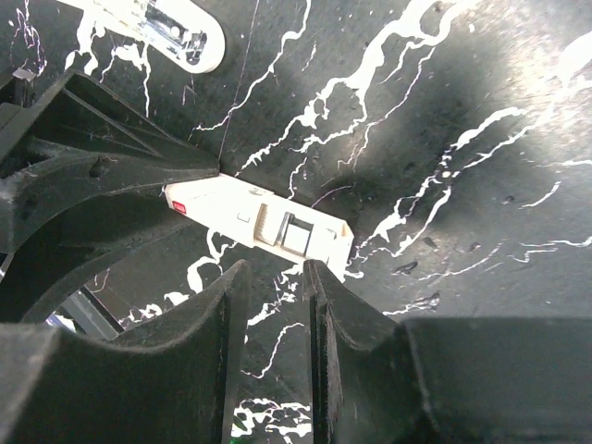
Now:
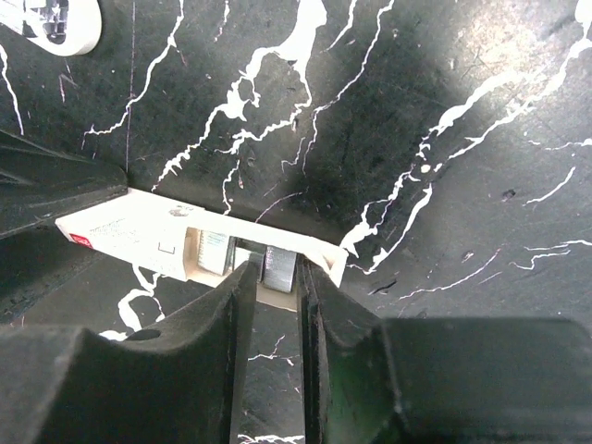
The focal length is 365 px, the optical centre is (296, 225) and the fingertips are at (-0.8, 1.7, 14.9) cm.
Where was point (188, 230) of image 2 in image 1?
[261, 206]
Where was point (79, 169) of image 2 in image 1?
[189, 153]
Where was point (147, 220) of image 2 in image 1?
[232, 195]
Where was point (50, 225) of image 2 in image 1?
[157, 194]
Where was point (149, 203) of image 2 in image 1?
[233, 184]
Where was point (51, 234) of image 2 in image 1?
[155, 201]
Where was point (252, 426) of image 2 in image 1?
[281, 393]
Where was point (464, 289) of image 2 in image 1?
[471, 276]
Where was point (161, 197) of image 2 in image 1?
[241, 181]
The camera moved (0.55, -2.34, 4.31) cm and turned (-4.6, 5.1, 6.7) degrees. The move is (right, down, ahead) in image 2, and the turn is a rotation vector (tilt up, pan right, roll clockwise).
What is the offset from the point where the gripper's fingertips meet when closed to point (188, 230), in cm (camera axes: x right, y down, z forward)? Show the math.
Match in image 1: (261, 206)
Lens distortion: small
Without the rotation = (261, 206) rotated by (4.6, -5.1, -6.7) degrees = (224, 182)
Shift in y = 182 − 230 = -48 px
Pixels from centre = 182 − 225 = -43 px
Depth = (focal length × move down − pixels from centre × move ahead) / shift = (365 × (-2.34) − (-43) × 4.31) / (-48) = (-854.1 − (-185.33)) / (-48) = -668.77 / (-48) = 13.9 cm
Right of the camera = (x − centre x) × depth / focal length = (188 − 296) × 13.9 / 365 = -4.1 cm
Down from the camera = (y − centre y) × depth / focal length = (230 − 225) × 13.9 / 365 = 0.2 cm
Offset = (right, down, depth) − fingertips = (-4.1, 0.2, 13.9) − (-0.8, 1.7, 14.9) = (-3.3, -1.5, -1.0) cm
Would the fingertips close on that exact spot? maybe
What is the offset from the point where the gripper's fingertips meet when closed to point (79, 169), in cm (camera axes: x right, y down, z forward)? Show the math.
Match in image 1: (189, 153)
Lens distortion: small
Without the rotation = (189, 153) rotated by (4.6, -5.1, -6.7) degrees = (140, 135)
Shift in x = 140 − 79 = 61 px
Pixels from centre = 140 − 296 = -156 px
Depth = (focal length × move right − pixels from centre × move ahead) / shift = (365 × 0.55 − (-156) × 4.31) / 61 = (200.75 − (-672.36)) / 61 = 873.11 / 61 = 14.3 cm
Right of the camera = (x − centre x) × depth / focal length = (79 − 296) × 14.3 / 365 = -8.5 cm
Down from the camera = (y − centre y) × depth / focal length = (169 − 225) × 14.3 / 365 = -2.2 cm
Offset = (right, down, depth) − fingertips = (-8.5, -2.2, 14.3) − (-0.8, 1.7, 14.9) = (-7.7, -3.9, -0.6) cm
Would the fingertips close on that exact spot? no
